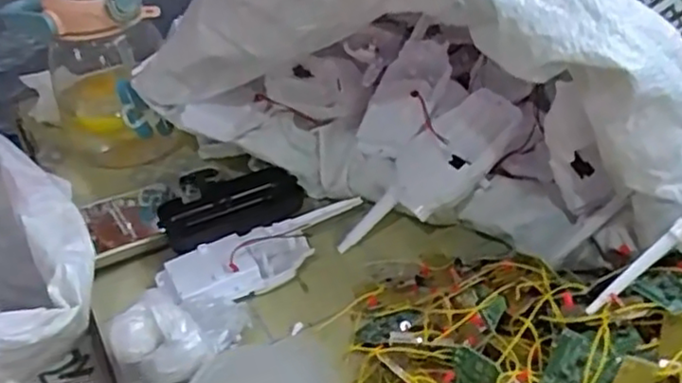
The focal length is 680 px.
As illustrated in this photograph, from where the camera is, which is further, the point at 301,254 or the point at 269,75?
the point at 269,75

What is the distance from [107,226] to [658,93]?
469 millimetres

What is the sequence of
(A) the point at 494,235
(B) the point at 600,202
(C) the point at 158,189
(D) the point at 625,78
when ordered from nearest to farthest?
(D) the point at 625,78 < (B) the point at 600,202 < (A) the point at 494,235 < (C) the point at 158,189

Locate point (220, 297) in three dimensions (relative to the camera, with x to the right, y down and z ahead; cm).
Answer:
(-8.4, 7.3, 46.8)

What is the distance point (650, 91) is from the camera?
1.059ft

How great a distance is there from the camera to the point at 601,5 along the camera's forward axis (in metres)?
0.32

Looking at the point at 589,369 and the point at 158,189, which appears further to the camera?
the point at 158,189

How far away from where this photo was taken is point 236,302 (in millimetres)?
465

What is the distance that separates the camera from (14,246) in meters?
0.63

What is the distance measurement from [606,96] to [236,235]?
29.1cm

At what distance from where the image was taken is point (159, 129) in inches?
25.36

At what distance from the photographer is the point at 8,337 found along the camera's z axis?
0.42 m

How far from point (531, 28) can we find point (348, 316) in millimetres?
235

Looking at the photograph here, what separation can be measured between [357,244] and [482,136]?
125mm

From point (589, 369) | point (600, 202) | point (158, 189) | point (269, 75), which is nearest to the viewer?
point (589, 369)

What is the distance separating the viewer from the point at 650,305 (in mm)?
355

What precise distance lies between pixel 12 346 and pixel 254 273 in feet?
0.53

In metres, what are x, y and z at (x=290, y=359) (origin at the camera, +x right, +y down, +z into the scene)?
(-0.030, 0.100, 0.401)

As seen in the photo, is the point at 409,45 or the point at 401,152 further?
the point at 409,45

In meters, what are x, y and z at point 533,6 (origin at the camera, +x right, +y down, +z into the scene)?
(0.093, -0.090, 0.327)

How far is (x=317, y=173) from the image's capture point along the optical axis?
22.75 inches

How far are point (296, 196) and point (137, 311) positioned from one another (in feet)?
0.55

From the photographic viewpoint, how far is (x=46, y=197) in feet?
1.68
